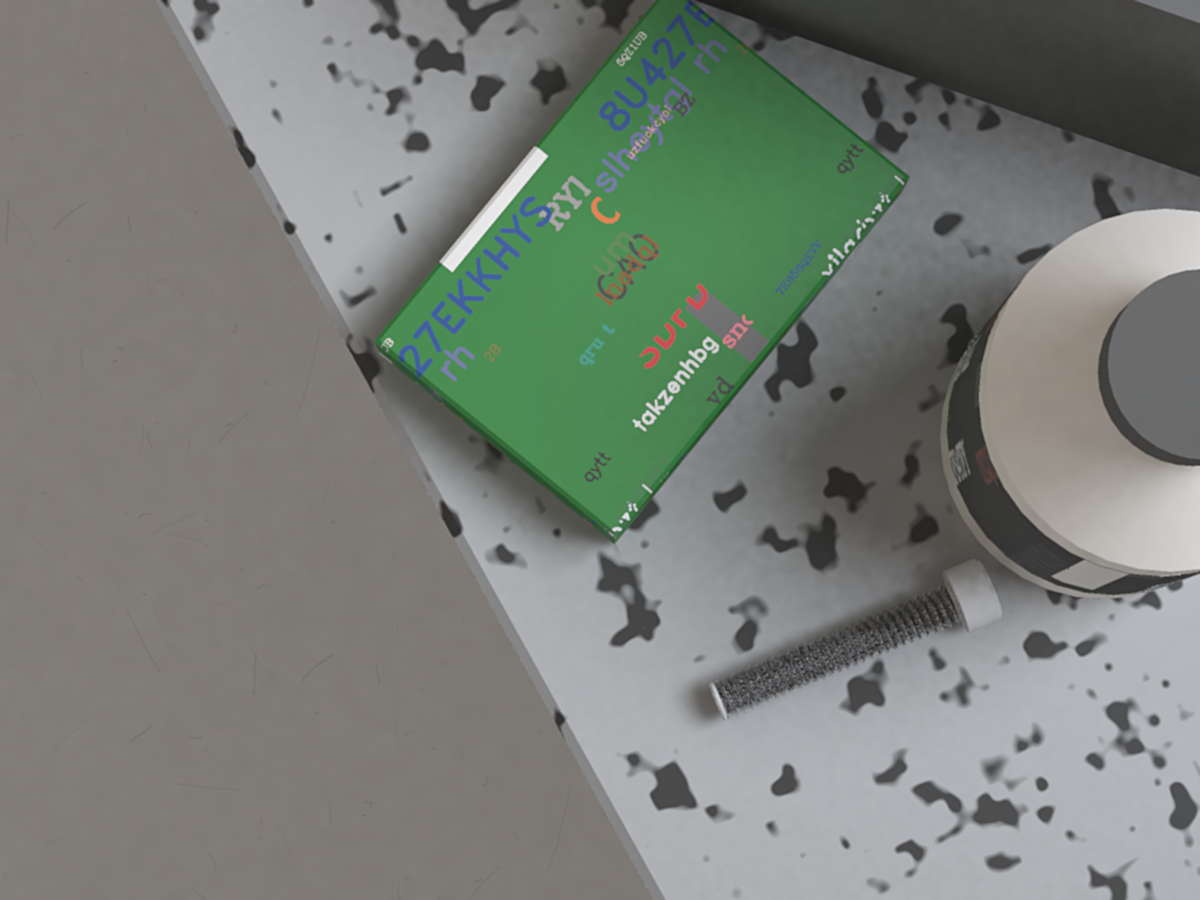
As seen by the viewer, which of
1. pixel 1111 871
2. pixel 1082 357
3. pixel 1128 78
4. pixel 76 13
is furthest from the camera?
pixel 76 13

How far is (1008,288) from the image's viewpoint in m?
0.769

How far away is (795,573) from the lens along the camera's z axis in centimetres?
76.4

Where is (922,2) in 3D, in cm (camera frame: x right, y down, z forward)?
(5.6, -7.8, 70.7)

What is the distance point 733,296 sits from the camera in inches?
29.37

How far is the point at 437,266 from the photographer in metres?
0.747

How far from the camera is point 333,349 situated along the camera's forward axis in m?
1.516

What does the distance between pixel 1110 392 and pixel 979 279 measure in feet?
0.432

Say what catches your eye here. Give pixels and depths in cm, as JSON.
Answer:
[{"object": "box", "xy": [641, 264], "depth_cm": 74.7}]

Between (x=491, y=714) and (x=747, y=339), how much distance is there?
0.771 m

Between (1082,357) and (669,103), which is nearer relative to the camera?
(1082,357)

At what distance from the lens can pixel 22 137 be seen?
152.2cm

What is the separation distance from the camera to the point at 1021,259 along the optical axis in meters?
0.769

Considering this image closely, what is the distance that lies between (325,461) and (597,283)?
77.3cm

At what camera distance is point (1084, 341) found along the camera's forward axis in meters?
0.658

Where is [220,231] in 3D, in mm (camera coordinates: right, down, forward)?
(-142, -81, 1520)

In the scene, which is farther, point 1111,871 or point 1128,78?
point 1111,871

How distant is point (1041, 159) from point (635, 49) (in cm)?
8.2
